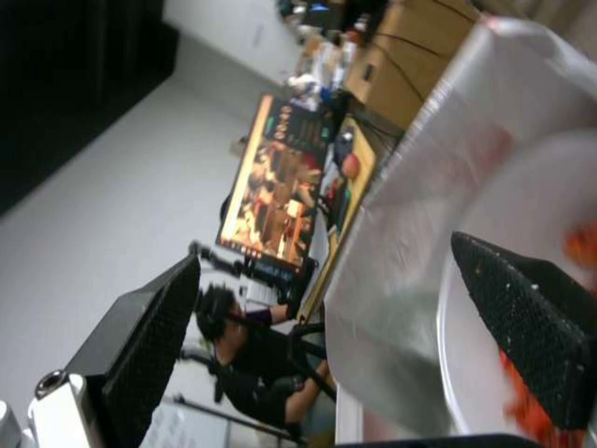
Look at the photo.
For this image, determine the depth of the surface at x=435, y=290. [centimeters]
36.5cm
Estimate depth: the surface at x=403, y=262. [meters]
0.362m
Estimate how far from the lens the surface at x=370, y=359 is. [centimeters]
36.7cm
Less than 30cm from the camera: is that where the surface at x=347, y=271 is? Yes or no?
no
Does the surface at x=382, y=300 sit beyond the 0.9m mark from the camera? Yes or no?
no
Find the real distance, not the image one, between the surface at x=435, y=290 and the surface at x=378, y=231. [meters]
0.089m
